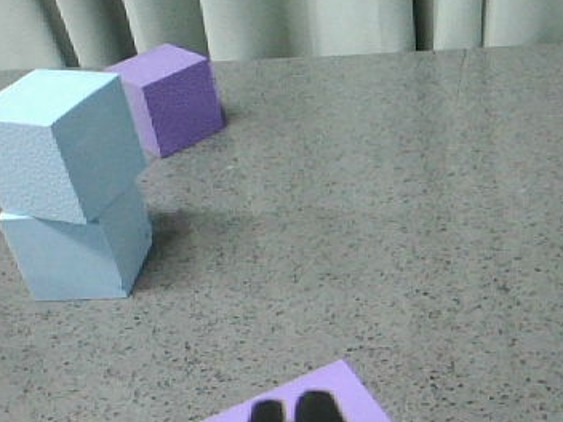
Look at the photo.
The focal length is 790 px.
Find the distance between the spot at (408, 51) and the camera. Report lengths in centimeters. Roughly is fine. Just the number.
71
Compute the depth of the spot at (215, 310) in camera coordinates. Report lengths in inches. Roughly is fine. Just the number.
17
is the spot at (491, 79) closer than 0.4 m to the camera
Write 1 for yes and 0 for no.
0
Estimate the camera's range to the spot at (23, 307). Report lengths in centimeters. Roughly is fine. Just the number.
47
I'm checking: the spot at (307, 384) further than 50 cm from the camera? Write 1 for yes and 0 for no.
0
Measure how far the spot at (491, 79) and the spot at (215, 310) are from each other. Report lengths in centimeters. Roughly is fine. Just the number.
32
